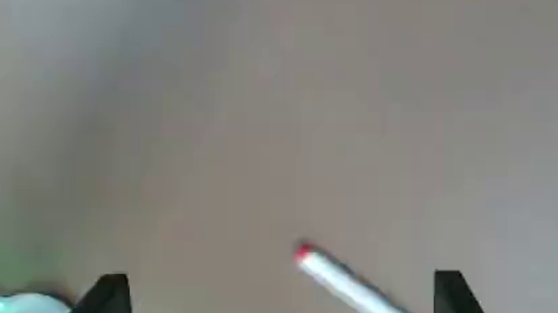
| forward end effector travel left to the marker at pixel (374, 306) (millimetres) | 283 |
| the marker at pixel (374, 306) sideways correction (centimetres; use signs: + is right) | 6.0 |
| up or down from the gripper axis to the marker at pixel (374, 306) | down |
